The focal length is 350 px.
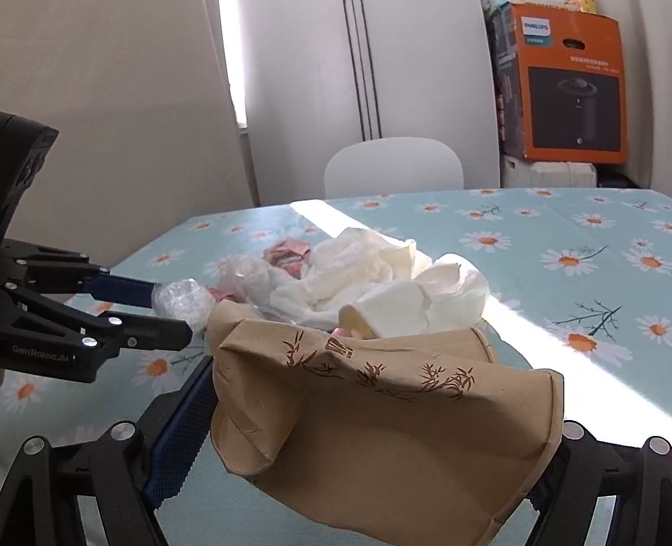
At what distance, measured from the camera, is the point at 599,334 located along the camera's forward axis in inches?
7.55

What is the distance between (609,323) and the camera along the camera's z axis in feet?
0.650

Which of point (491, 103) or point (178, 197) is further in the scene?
point (491, 103)

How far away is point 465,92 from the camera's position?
1117 mm

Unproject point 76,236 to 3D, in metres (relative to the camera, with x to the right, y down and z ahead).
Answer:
(-0.374, -0.050, 0.400)

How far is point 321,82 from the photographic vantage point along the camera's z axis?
1.183 meters

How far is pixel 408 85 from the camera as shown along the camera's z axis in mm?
1140

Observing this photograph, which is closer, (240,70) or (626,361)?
(626,361)

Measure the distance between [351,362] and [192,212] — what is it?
0.727 meters

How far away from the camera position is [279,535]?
11.7 centimetres

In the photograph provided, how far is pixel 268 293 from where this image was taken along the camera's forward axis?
0.272m

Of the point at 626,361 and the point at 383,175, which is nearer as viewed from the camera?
the point at 626,361

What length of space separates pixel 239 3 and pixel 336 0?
403mm

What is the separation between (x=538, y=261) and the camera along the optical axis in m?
0.303

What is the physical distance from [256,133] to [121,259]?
0.969 meters

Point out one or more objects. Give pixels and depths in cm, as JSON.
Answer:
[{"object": "tall white cupboard", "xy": [350, 28], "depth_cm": 107.0}]

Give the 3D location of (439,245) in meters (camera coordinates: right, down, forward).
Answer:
(0.113, -0.030, 0.374)

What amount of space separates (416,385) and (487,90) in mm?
1367
